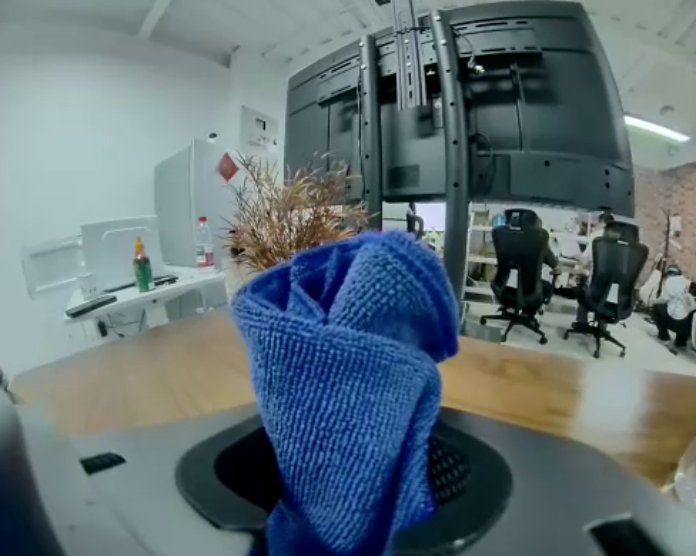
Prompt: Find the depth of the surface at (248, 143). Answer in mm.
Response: 1745 mm

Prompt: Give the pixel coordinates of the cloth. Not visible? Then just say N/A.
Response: (345, 402)

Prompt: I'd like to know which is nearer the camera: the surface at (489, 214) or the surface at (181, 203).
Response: the surface at (181, 203)

